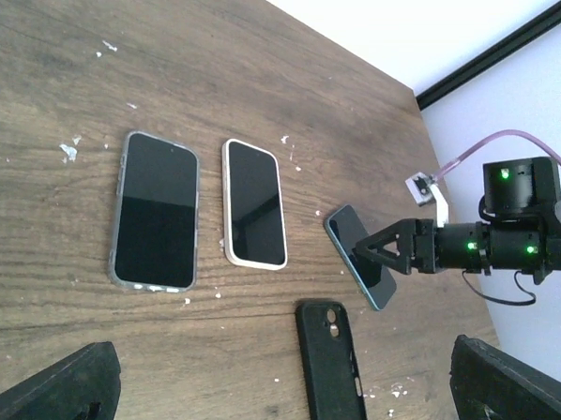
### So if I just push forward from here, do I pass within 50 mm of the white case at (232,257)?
no

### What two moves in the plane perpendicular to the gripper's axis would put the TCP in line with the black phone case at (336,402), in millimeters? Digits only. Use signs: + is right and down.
[57, 264]

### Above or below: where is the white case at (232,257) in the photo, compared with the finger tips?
above

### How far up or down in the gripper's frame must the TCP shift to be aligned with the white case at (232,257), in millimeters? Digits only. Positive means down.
110

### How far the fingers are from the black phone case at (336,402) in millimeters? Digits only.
340

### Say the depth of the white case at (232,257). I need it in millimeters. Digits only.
369

